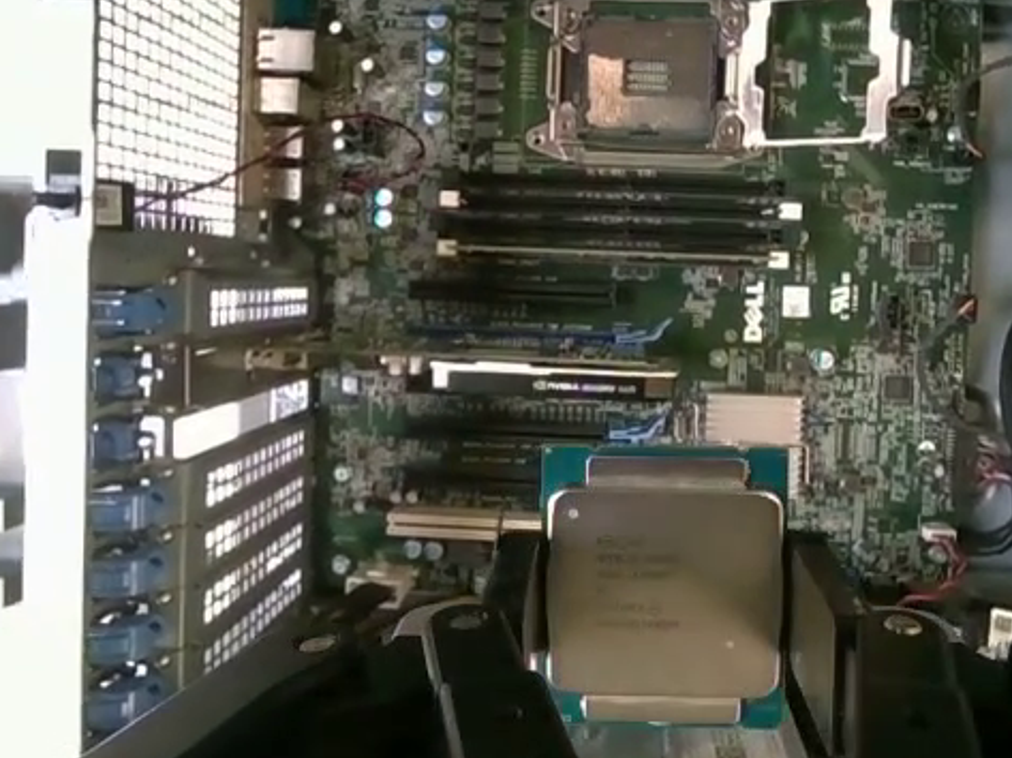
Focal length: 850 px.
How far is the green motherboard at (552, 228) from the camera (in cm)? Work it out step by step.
True size: about 28.5 cm
Edges: (319, 228), (970, 228)
Size in the image = 970 - 319 = 651 px
Depth = focal length * true size / size in the image = 850 * 28.5 / 651 = 37.2 cm
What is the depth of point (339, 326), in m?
0.377
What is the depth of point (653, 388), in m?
0.305
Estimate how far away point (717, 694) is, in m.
0.145
